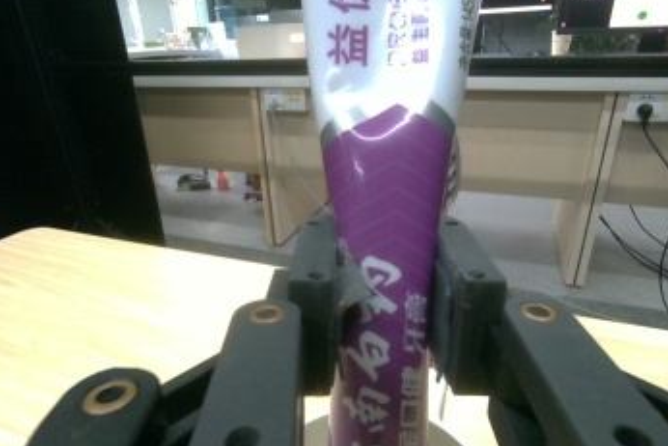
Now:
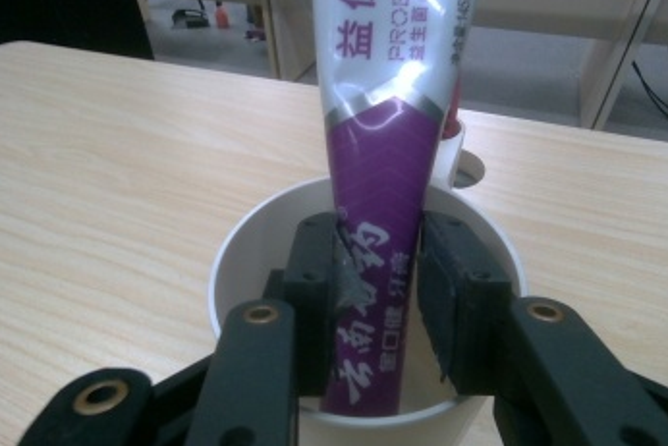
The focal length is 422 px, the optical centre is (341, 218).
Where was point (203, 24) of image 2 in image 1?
[205, 186]
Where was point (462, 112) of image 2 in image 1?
hidden
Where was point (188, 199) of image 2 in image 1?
hidden
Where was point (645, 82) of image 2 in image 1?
[615, 233]
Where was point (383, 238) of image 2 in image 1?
moved
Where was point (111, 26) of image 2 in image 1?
[120, 195]
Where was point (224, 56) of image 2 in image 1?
[223, 216]
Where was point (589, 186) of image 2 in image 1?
hidden
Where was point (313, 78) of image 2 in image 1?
hidden
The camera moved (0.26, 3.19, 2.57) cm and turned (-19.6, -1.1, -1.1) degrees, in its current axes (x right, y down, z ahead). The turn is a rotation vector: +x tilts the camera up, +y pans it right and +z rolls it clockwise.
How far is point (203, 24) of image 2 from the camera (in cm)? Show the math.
In image 1: (205, 186)
Lens distortion: small
With the camera's turn undone = (205, 186) rotated by (19.6, 1.1, 1.1) degrees = (204, 29)
Shift in y = 29 - 24 = 5 px, too small to triangulate
Depth by eye ~ 228.3 cm
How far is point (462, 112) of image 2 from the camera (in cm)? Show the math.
In image 1: hidden, so can't triangulate
Depth by eye ~ 34.6 cm
